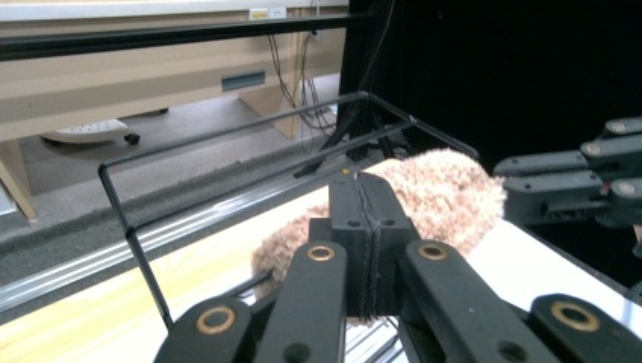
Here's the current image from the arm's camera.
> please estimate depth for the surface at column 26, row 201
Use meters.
1.156 meters
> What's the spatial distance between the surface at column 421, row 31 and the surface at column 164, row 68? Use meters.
1.025 meters
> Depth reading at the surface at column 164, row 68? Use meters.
1.200 meters
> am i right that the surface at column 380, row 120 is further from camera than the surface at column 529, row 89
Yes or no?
yes
